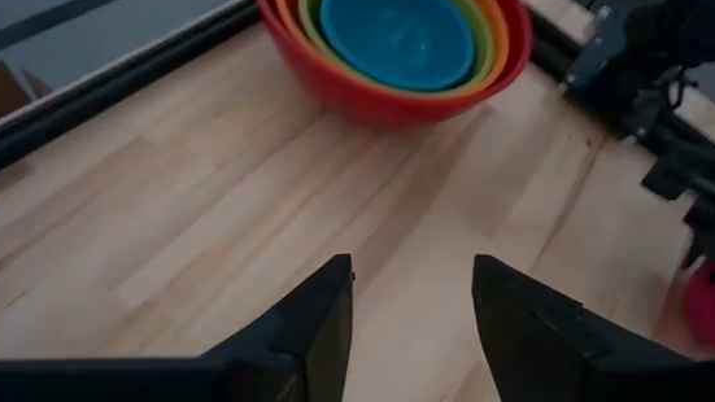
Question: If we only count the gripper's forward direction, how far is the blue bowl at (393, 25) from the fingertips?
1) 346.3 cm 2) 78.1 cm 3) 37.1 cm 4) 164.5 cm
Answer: 3

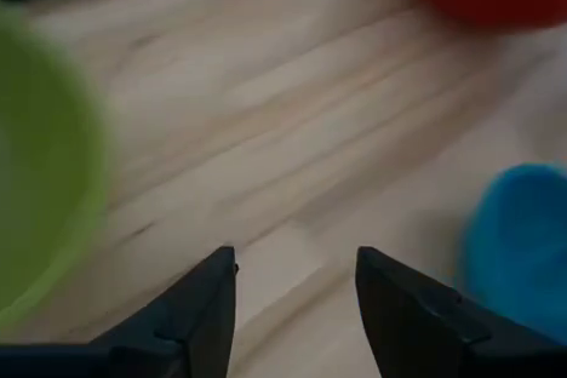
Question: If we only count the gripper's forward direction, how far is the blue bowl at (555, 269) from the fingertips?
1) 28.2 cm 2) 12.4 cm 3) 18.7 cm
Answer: 3

